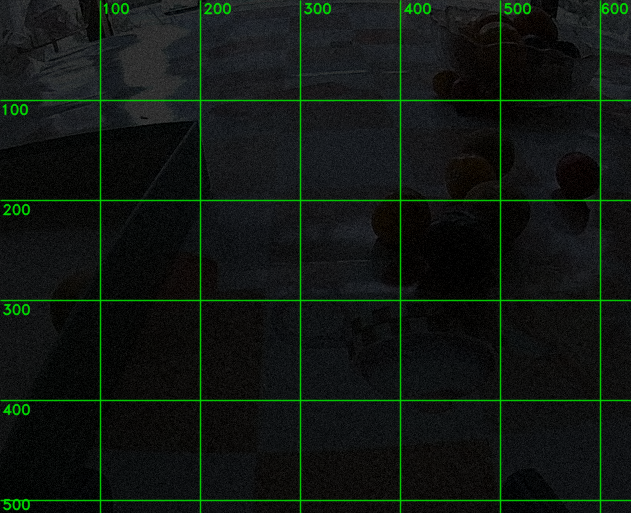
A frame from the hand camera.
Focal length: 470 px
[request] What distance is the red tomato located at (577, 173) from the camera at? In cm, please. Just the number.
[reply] 20.0
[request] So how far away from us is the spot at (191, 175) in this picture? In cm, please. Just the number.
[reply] 19.9
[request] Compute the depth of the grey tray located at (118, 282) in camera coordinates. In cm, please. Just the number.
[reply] 13.9
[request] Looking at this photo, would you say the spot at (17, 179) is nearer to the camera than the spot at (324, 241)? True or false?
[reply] False
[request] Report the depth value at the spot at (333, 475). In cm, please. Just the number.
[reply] 11.6
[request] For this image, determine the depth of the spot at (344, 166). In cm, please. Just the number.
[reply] 23.5
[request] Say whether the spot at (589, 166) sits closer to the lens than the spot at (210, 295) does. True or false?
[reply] False
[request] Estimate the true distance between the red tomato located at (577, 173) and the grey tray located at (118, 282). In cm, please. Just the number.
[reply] 20.3
